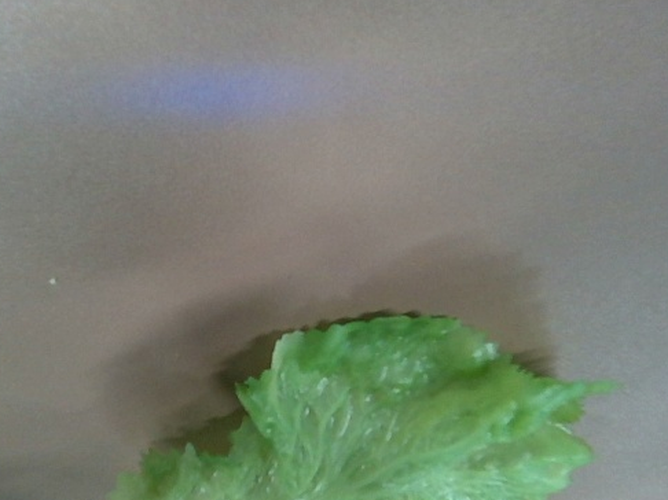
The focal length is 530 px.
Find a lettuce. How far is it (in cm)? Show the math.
Pixel: (384, 415)
Endpoints: (108, 498), (580, 411)
Size in the image = sqrt((580 - 108)**2 + (498 - 411)**2) = 480 px
Actual size ~ 13.9 cm
Depth = focal length * actual size / size in the image = 530 * 13.9 / 480 = 15.3 cm
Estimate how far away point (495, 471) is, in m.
0.164
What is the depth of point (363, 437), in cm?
15.5
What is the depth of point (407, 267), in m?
0.141
